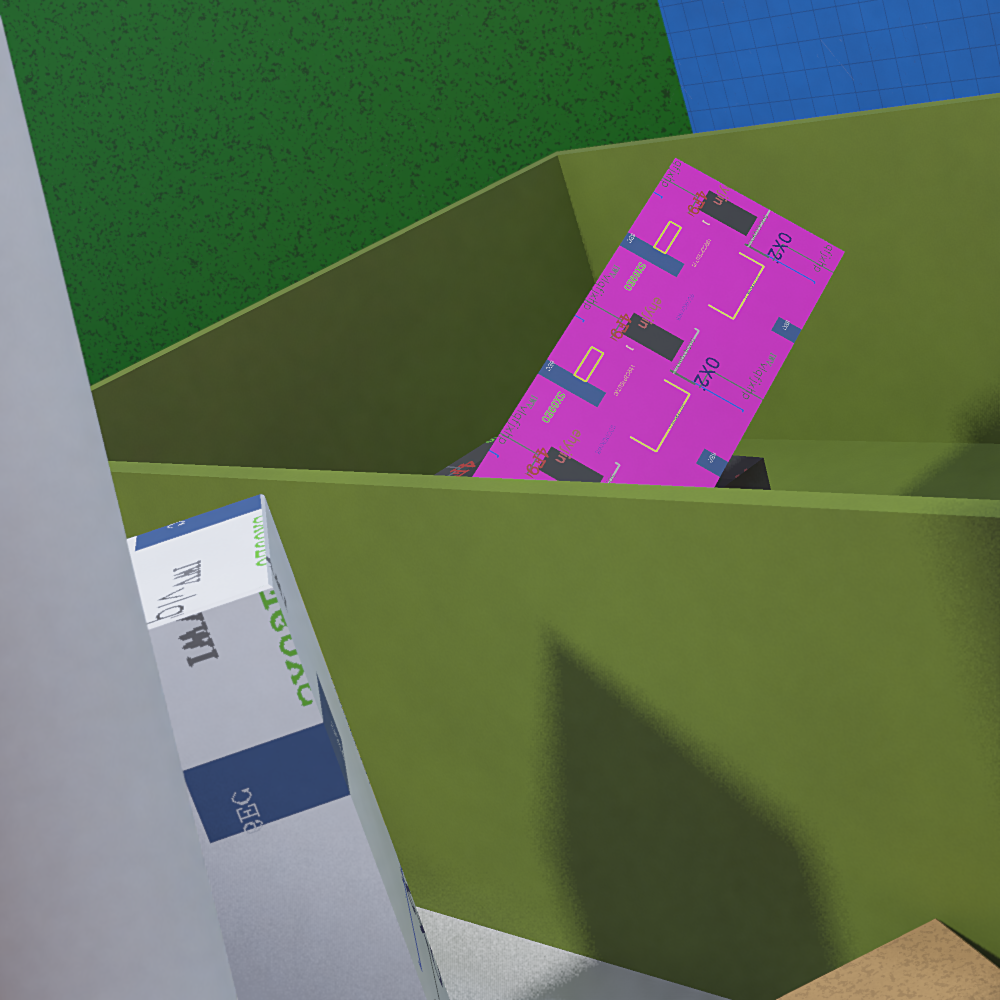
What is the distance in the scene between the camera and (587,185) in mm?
1000

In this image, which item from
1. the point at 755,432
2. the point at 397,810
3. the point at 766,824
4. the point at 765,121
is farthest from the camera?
the point at 765,121

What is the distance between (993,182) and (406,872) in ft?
1.348

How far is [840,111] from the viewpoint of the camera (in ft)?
4.475

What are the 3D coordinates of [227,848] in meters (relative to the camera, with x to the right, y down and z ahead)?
(-0.065, 0.083, 0.446)

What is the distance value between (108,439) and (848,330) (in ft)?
1.201

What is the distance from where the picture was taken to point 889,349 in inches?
35.96

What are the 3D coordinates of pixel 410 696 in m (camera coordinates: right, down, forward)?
(-0.029, 0.064, 0.610)

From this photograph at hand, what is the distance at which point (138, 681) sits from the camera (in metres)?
0.293

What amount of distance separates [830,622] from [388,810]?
236 millimetres

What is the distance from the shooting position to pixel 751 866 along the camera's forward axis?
530mm

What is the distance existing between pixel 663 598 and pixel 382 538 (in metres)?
0.112

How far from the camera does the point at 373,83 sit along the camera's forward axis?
4038mm

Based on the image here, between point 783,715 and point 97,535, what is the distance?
0.829 feet

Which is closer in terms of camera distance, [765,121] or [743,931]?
[743,931]

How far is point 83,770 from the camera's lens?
28.0 cm

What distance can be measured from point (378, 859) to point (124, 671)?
0.187 metres

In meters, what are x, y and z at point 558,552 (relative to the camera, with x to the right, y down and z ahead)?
(0.016, 0.015, 0.525)

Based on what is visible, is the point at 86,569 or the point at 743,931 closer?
the point at 86,569

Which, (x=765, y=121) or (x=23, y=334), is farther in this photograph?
(x=765, y=121)

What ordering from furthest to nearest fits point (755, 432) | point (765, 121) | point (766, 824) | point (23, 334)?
point (765, 121) → point (755, 432) → point (766, 824) → point (23, 334)

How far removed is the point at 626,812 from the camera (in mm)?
558

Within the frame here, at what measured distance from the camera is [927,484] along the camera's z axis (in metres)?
0.875
